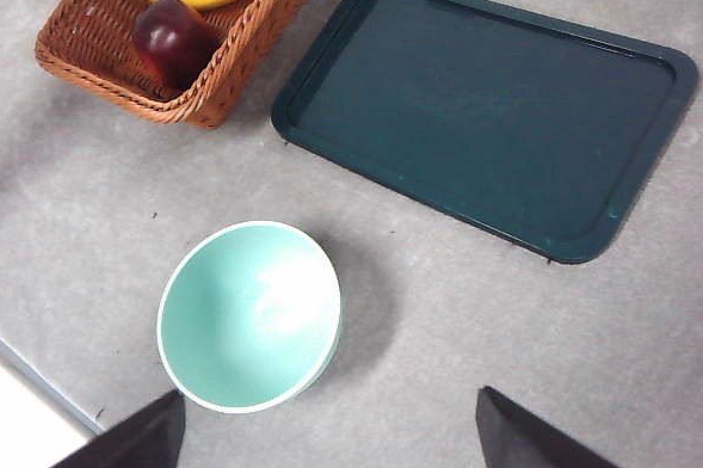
Input: How far sideways must you move the gripper to be aligned with the teal bowl at (251, 316), in mm?
Output: 58 mm to the left
Input: For this image, determine the depth of the teal bowl at (251, 316). Report lengths in mm.
Output: Approx. 387 mm
